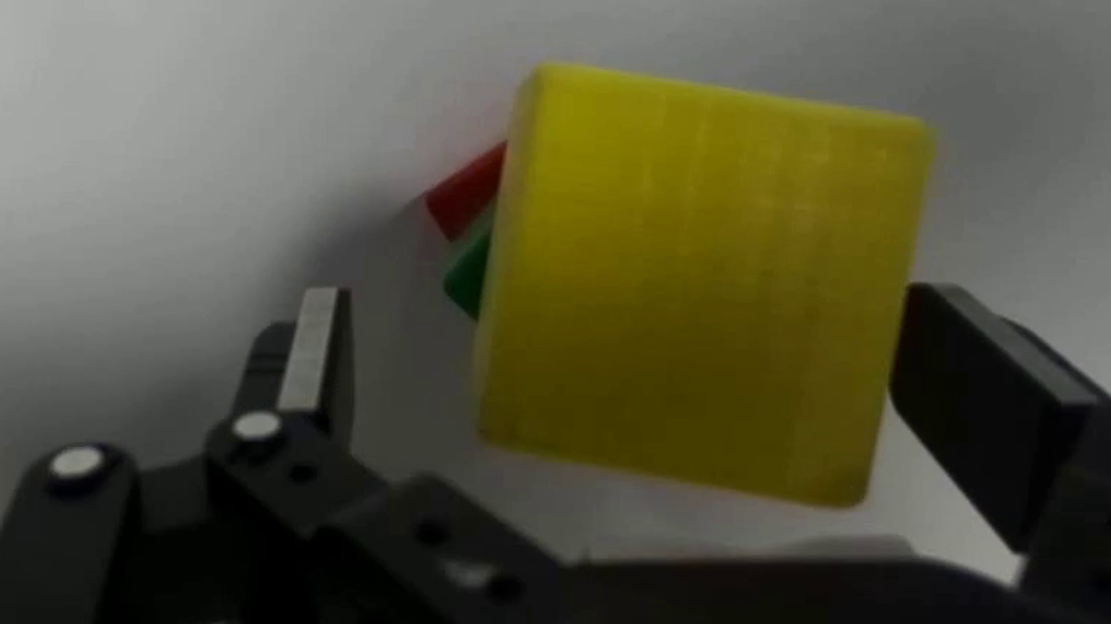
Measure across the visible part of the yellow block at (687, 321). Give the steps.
True span ≈ 5.5 cm
Opposite edges: (659, 477), (729, 89)
Span in pixels = sqrt((729 - 659)^2 + (477 - 89)^2) = 394 px
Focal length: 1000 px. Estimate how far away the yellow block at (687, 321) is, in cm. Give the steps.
Distance = focal length * true span / span in pixels = 1000 * 5.5 / 394 = 14.0 cm
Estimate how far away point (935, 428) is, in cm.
14.9
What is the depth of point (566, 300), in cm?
14.1
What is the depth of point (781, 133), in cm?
13.7
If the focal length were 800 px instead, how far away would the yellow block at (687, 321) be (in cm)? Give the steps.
Distance = focal length * true span / span in pixels = 800 * 5.5 / 394 = 11.2 cm
